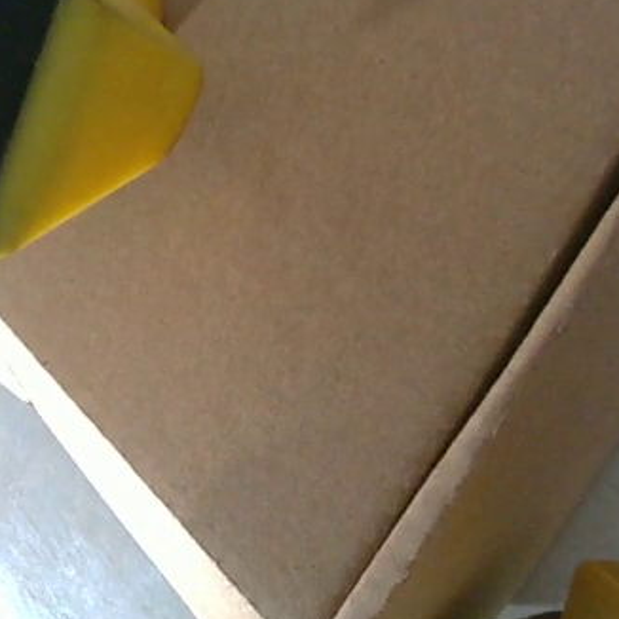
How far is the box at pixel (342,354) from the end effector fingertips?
0.035 m

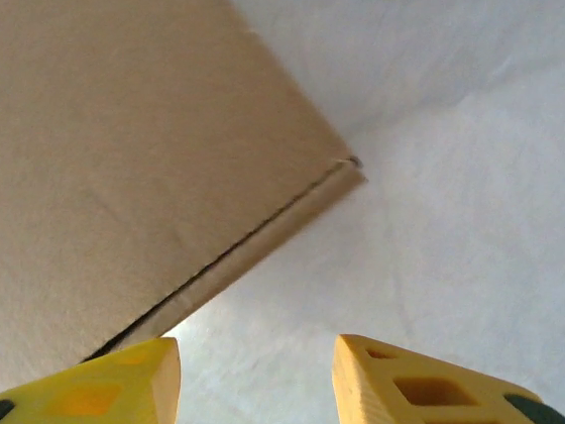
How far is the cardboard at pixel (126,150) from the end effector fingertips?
0.071 m

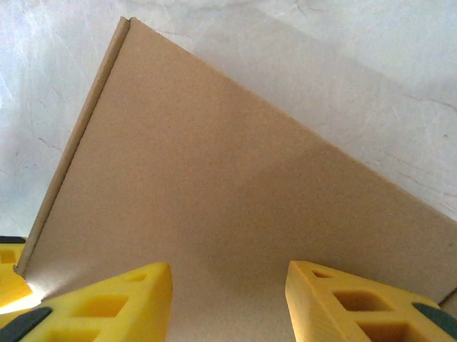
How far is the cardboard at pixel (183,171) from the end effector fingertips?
0.044 m

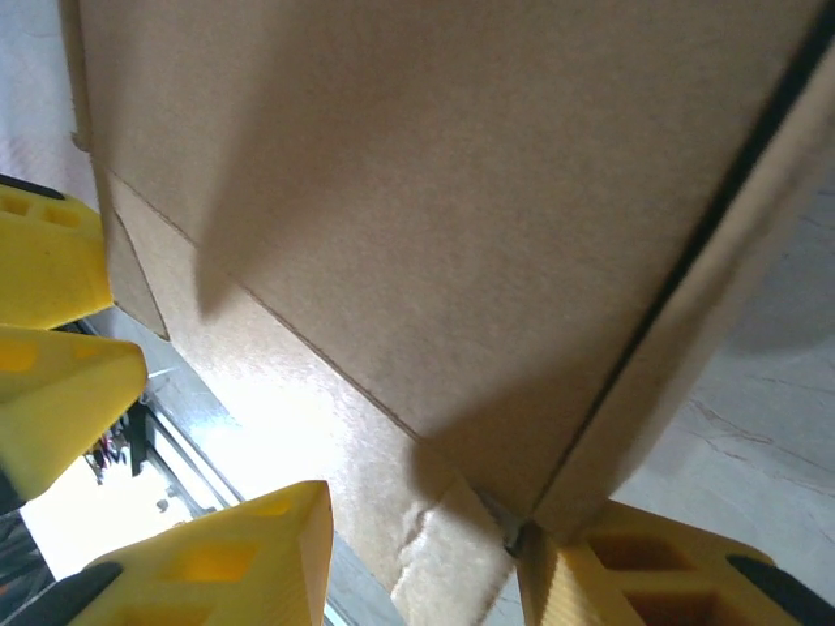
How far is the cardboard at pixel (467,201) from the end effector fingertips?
0.057 m

